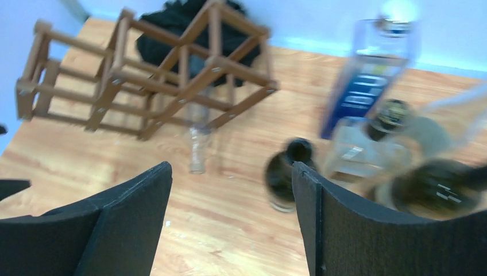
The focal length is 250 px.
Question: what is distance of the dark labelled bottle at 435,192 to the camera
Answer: It's 28.4 cm away.

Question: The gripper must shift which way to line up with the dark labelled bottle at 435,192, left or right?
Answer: It's right for the dark labelled bottle at 435,192.

